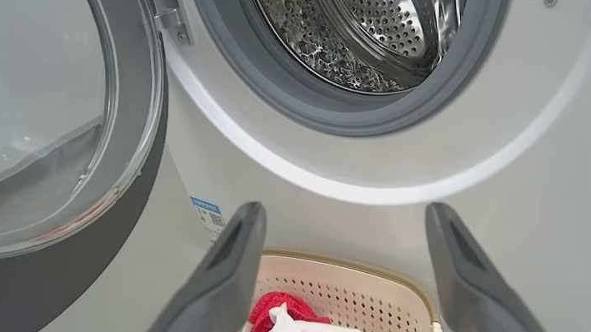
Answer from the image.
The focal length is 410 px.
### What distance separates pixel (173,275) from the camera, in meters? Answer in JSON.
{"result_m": 0.696}

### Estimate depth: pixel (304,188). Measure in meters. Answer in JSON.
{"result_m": 0.481}

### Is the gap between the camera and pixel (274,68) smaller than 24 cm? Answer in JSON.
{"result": false}

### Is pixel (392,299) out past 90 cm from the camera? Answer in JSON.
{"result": false}

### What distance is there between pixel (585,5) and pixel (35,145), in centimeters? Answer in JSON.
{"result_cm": 45.7}

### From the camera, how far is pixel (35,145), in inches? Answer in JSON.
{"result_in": 15.5}

